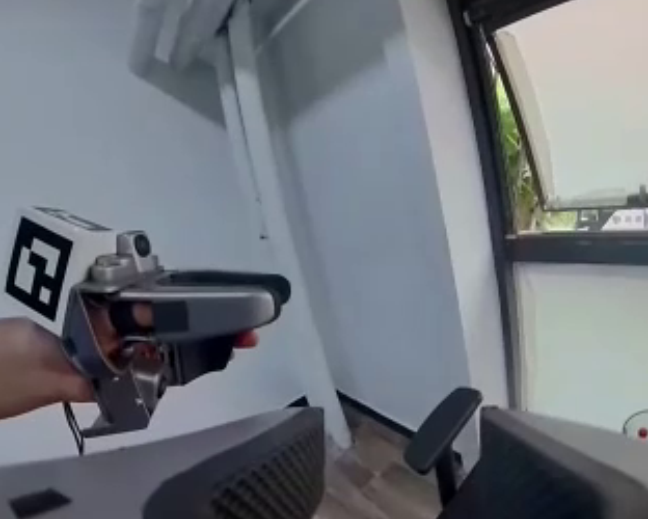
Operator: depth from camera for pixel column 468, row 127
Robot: 90.8cm
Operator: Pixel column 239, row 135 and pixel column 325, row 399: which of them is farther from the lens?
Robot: pixel column 325, row 399
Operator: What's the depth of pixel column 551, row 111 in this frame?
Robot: 89.3cm
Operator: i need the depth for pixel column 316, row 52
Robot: 108.2cm
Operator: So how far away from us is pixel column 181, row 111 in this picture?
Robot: 148.8cm
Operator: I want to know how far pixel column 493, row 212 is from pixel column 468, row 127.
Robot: 30.9cm
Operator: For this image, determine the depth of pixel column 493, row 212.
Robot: 97.9cm
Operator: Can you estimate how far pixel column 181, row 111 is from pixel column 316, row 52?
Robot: 79.3cm
